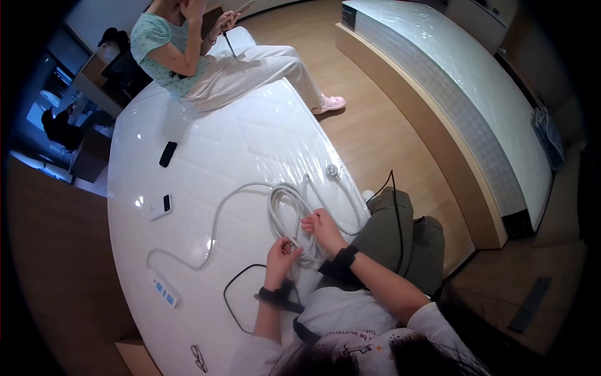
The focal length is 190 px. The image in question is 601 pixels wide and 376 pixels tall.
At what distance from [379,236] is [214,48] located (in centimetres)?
125.6

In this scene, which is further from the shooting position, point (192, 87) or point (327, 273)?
point (192, 87)

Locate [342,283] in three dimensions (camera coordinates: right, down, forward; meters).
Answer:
(0.099, 0.203, 0.405)

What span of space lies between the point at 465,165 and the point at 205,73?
1330 millimetres

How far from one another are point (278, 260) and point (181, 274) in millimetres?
402

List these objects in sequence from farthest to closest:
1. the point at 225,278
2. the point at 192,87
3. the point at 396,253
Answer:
the point at 192,87 → the point at 225,278 → the point at 396,253

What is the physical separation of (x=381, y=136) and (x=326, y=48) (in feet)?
3.29

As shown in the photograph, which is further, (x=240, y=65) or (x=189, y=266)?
(x=240, y=65)

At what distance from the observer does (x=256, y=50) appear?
0.68 meters

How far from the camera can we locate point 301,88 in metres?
0.77

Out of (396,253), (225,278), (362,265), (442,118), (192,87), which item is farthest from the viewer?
(442,118)

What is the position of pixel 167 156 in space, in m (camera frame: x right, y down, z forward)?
(-0.533, -0.158, 0.634)

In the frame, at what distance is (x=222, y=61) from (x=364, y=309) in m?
0.97

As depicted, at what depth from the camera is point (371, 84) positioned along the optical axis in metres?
1.14

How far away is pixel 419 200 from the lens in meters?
0.91

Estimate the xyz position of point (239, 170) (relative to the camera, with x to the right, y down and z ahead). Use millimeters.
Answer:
(-187, -77, 576)

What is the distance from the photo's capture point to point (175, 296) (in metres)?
0.51

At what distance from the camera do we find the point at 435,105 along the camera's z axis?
2.582 feet

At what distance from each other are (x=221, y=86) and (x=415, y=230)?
2.793 feet

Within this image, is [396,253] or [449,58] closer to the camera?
[396,253]

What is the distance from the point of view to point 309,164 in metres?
0.56

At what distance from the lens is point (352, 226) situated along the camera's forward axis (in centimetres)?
51.9

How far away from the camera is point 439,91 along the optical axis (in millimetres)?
715
